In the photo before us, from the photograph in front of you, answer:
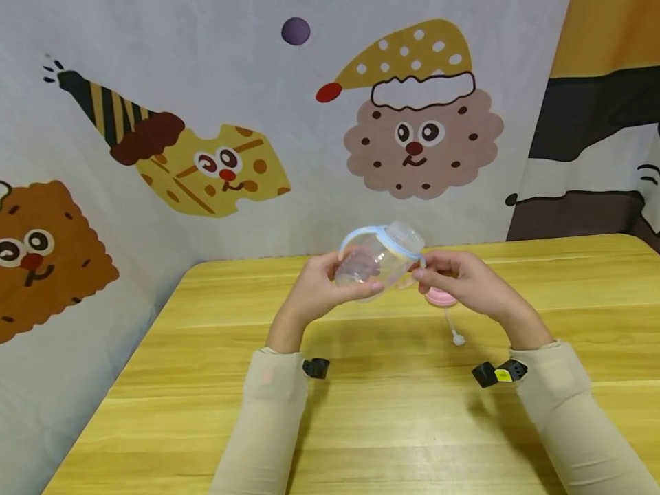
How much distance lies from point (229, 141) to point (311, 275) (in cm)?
31.5

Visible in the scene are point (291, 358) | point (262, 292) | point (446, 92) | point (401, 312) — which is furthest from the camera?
point (262, 292)

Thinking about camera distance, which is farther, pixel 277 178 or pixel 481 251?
pixel 481 251

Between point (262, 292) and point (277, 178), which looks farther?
point (262, 292)

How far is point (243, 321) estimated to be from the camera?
0.632 m

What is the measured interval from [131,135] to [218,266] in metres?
0.335

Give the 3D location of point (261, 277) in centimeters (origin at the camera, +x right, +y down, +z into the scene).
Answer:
(-14.8, 7.4, 73.5)

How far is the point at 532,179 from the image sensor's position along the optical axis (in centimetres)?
57.3

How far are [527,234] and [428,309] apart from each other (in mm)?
321

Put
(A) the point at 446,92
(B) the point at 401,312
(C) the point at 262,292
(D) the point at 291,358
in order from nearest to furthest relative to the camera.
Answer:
1. (D) the point at 291,358
2. (A) the point at 446,92
3. (B) the point at 401,312
4. (C) the point at 262,292

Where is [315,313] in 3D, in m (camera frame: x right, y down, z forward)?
(-0.017, 0.091, 0.407)

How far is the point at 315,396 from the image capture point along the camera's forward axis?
0.488 m

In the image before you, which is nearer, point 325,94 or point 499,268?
point 325,94

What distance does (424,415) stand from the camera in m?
0.438

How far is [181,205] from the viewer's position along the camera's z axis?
682mm

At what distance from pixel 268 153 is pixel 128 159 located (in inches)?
9.62

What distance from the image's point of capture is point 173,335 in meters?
0.628

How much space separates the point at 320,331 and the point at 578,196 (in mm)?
583

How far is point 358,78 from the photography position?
18.65 inches

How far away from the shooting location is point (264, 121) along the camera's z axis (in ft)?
1.731

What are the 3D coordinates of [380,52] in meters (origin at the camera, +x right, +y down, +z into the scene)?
(0.071, -0.302, 0.448)

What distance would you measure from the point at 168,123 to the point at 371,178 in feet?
1.139

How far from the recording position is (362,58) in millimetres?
454
